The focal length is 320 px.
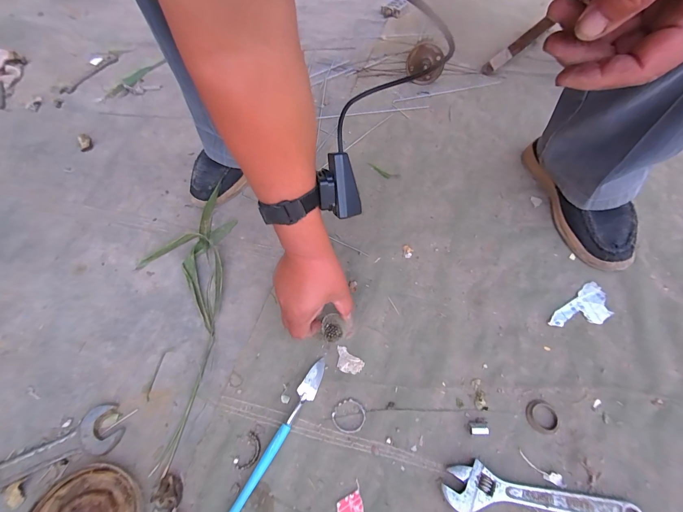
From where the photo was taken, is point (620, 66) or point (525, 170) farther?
point (525, 170)

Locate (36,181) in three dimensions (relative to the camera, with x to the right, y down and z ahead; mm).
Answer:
(-619, -151, 645)

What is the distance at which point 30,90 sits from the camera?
840mm

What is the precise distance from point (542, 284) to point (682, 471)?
0.239 meters

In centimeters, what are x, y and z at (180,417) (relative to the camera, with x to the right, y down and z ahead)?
(-20.1, 20.2, 39.6)

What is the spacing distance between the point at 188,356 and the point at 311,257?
0.237 metres

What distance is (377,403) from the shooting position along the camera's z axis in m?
0.396

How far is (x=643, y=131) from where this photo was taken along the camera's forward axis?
373 mm

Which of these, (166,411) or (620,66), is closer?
(620,66)

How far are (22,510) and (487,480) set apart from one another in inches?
20.04

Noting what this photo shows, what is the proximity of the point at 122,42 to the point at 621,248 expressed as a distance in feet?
4.367

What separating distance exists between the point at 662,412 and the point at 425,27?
99.9 cm

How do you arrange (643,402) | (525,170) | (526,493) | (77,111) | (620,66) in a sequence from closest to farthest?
1. (620,66)
2. (526,493)
3. (643,402)
4. (525,170)
5. (77,111)

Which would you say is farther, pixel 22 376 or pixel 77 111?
pixel 77 111

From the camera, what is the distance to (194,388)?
0.413 meters

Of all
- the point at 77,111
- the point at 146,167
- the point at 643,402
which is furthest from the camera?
the point at 77,111

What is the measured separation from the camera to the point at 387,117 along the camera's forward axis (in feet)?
2.308

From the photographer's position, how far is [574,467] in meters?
0.349

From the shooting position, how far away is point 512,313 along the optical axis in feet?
1.466

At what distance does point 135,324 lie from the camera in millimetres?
469

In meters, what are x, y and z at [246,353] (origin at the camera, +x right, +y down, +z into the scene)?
(-0.131, 0.136, 0.440)

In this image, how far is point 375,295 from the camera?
0.473 metres

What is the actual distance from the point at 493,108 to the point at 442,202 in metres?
0.308
